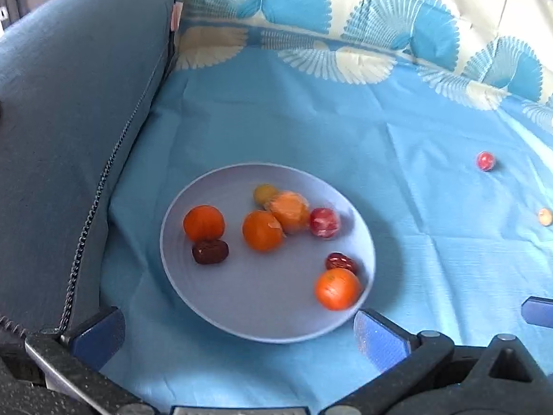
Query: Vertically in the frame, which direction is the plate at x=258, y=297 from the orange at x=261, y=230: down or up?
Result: down
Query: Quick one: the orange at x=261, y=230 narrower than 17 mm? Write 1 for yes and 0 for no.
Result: 0
